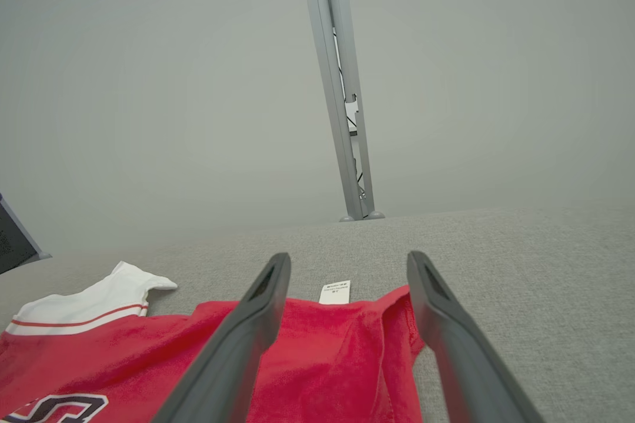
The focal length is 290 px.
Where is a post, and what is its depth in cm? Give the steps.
Location: (342, 117)
Edges: (328, 111), (363, 106)
Apparent span = sqrt((363 - 328)**2 + (111 - 106)**2) = 35 px
Physical span ~ 7.3 cm
Depth = focal length * physical span / apparent span = 290 * 7.3 / 35 = 60.5 cm
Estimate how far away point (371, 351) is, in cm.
16.0
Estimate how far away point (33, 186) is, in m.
0.765
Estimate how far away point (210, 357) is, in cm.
6.4
